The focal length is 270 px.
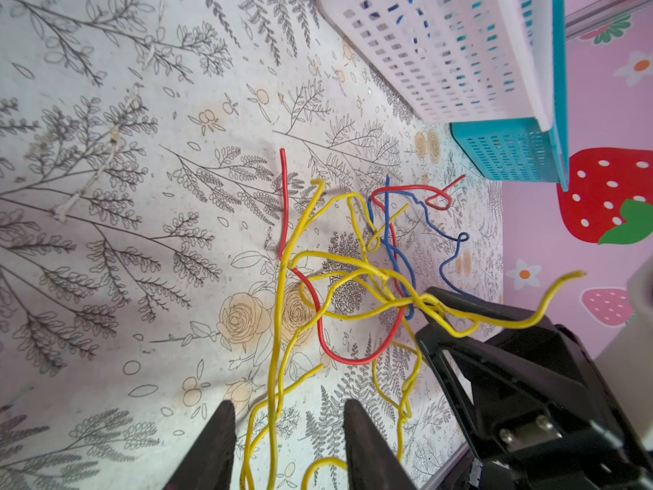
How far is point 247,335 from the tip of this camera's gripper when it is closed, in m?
0.065

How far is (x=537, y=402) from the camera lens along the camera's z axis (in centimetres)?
15.0

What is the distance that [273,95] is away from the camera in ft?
0.561

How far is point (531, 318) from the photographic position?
194mm

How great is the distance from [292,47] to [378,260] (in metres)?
0.168

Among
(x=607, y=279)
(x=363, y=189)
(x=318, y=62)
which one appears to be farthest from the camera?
(x=607, y=279)

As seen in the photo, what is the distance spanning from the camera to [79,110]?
0.315 ft

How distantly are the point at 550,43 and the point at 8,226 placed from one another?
1.399 feet

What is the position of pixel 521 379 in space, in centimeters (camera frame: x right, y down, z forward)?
(9.8, 6.4, 15.1)

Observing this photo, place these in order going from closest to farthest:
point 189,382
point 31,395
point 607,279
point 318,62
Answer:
1. point 31,395
2. point 189,382
3. point 318,62
4. point 607,279

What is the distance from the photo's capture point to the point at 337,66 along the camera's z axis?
222 millimetres

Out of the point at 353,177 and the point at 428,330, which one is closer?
the point at 428,330

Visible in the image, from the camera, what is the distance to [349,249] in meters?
0.224

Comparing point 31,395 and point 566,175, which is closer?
point 31,395

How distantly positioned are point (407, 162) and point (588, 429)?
23.5 centimetres

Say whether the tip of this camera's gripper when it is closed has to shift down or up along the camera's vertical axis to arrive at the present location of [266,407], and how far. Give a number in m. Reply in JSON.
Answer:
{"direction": "down", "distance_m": 0.035}

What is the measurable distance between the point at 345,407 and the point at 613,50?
86.9 cm

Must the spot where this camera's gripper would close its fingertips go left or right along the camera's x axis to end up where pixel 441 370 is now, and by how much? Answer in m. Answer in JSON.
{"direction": "right", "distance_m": 0.081}

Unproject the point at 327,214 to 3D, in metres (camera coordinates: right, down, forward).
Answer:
(0.000, -0.021, 0.205)

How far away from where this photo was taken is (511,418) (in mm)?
160

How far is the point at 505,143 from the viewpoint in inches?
15.57

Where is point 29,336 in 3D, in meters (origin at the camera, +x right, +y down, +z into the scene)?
(-0.103, 0.029, 0.081)

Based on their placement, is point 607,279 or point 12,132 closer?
point 12,132

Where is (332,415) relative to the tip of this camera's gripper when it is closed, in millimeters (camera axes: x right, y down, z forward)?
(16, 62, 107)

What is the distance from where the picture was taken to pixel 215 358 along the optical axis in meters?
0.133

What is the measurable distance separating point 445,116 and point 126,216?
0.307 m

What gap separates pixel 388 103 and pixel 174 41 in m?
0.208
